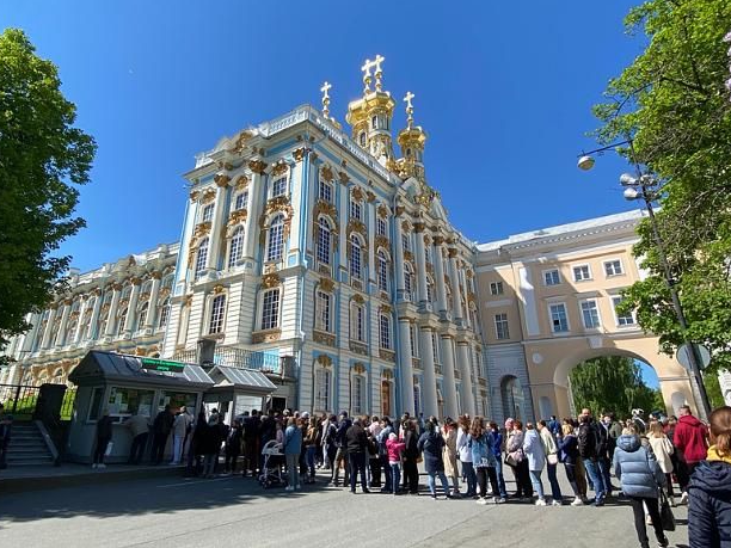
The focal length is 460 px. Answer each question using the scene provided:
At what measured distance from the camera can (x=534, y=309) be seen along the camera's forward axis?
4045cm

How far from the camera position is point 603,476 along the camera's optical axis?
9822 millimetres

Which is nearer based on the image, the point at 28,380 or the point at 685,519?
the point at 685,519

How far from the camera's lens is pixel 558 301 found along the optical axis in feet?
131

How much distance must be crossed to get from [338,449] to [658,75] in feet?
37.3

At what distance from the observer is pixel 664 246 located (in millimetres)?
10808

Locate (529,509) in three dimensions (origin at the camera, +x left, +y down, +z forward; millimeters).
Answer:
(-3176, 4579, 9076)

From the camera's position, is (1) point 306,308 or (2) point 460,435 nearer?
(2) point 460,435

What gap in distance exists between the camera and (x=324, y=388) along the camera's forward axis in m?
23.3

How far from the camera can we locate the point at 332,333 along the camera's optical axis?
2468cm

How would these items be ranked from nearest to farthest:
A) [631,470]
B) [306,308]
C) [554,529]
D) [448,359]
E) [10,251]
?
[631,470]
[554,529]
[10,251]
[306,308]
[448,359]

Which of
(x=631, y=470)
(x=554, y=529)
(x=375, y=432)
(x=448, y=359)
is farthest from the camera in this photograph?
(x=448, y=359)

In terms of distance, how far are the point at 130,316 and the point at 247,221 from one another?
21.7 metres

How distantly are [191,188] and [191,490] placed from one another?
82.7ft

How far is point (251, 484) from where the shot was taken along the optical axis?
39.8 feet

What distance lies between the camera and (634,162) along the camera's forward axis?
1060cm

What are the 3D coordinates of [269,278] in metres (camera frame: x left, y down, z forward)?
(5.29, 0.25, 24.69)

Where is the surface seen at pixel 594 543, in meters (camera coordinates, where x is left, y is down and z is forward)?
(-3.12, 3.70, 6.43)

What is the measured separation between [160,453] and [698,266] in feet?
54.0

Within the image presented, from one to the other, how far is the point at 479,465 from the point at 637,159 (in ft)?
24.0

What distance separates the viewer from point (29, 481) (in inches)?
397

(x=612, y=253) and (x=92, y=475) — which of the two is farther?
(x=612, y=253)

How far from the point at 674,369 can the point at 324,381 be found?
27234 millimetres
